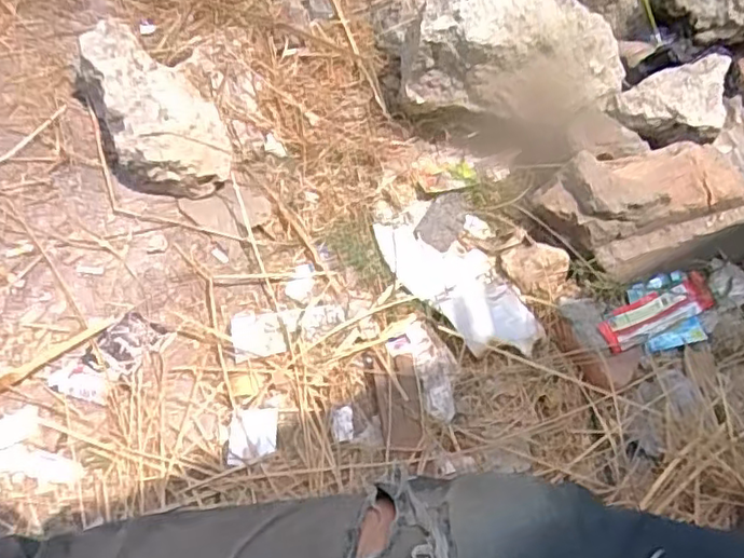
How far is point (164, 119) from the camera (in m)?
0.944
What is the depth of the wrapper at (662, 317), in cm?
95.9
